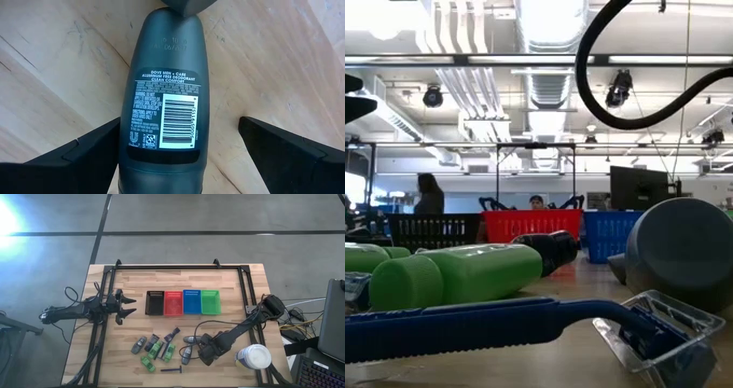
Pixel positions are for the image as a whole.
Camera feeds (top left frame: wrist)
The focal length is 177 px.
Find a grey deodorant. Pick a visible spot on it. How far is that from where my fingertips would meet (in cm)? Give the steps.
Where the fingertips would meet: at (188, 126), depth ≈ 10.9 cm
Grey deodorant: at (167, 108), depth ≈ 7.0 cm
Forward = object depth - fingertip depth = 7.0 - 10.9 = -3.9 cm
Right of the fingertips ≈ -1.2 cm
Down from the fingertips ≈ -1.4 cm
Distance = sqrt(forward^2 + right^2 + down^2) = sqrt((-3.9)^2 + (-1.2)^2 + (-1.4)^2) = 4.3 cm
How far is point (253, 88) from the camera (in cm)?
9.7
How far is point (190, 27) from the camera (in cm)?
7.4
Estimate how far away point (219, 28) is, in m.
0.086
